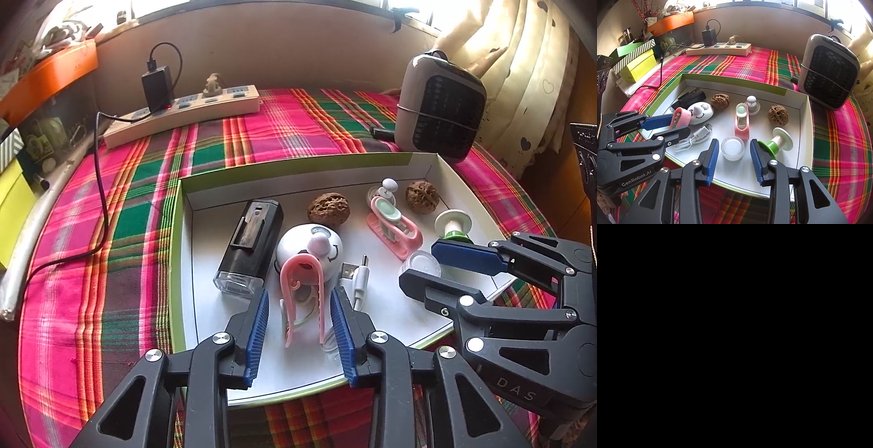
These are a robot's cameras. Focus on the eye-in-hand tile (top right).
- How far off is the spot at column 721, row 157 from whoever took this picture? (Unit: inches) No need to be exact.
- Roughly 5 inches
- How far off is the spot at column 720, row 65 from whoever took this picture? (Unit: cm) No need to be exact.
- Roughly 28 centimetres
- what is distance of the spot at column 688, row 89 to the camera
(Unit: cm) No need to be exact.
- Roughly 22 centimetres
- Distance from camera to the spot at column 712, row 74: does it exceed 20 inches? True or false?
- False
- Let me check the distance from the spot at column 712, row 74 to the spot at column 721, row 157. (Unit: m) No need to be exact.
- Roughly 0.20 metres
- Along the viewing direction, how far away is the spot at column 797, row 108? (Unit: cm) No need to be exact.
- Roughly 17 centimetres
